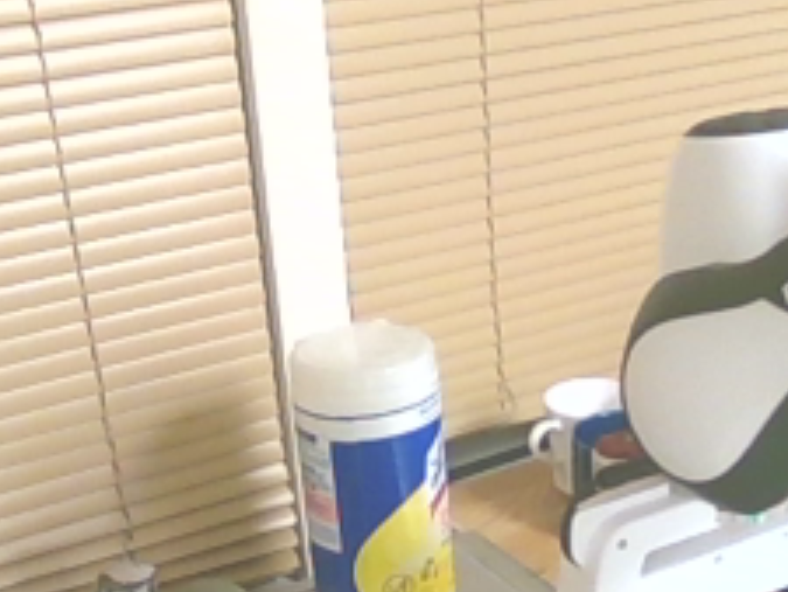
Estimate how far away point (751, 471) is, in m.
0.529
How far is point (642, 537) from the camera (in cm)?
67.8
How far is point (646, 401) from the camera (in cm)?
55.5
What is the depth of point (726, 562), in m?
0.712
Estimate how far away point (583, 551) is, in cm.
68.2
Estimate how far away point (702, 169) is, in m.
0.625
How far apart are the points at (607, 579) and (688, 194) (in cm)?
18.7
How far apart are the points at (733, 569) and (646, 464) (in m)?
0.082
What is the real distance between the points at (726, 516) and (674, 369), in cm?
17.8
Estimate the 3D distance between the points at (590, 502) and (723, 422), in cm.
15.6
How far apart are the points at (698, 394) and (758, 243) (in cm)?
12.2
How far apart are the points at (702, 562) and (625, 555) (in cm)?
5.1
